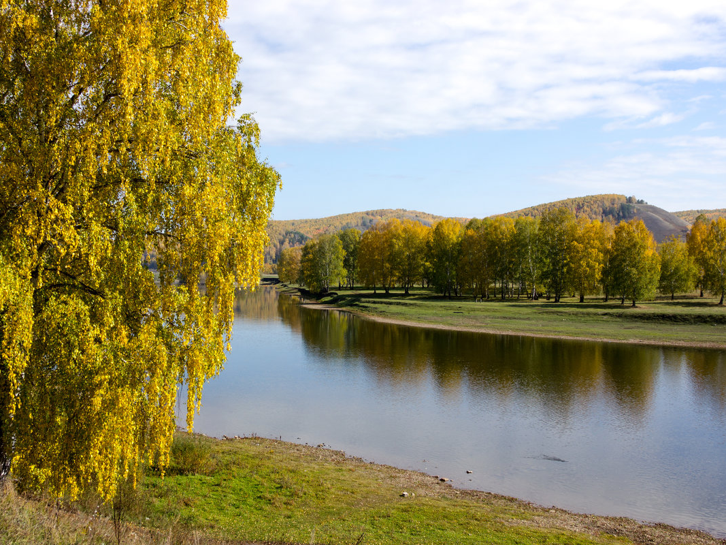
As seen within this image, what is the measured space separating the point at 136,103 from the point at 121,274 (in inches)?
138

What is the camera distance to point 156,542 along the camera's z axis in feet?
34.0

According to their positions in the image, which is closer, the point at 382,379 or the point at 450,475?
the point at 450,475

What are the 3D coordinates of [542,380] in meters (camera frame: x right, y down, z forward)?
(12.61, 7.58, 36.75)

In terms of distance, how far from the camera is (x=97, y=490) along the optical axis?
33.7 ft

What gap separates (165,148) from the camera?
10515 millimetres

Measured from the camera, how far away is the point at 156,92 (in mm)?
11050

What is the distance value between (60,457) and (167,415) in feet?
6.69

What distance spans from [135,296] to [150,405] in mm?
2291

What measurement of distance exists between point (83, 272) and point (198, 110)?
4.18 m

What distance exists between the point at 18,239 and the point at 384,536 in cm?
1128

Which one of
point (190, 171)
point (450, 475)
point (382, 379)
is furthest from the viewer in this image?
point (382, 379)

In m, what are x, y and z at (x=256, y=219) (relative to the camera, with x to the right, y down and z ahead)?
(-2.56, -1.28, 12.45)

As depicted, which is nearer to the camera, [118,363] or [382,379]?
[118,363]

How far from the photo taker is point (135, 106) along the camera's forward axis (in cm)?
1056

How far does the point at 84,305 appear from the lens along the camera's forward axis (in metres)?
9.81

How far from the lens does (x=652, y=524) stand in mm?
17001

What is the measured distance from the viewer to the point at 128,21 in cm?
1020

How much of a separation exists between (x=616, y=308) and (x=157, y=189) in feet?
243

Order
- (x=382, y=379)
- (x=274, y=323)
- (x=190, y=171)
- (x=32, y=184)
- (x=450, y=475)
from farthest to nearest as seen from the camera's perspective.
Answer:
(x=274, y=323) → (x=382, y=379) → (x=450, y=475) → (x=190, y=171) → (x=32, y=184)

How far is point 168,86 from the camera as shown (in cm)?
1136

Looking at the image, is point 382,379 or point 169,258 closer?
point 169,258

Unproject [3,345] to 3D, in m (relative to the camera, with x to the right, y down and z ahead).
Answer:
(-6.21, 1.25, 8.92)
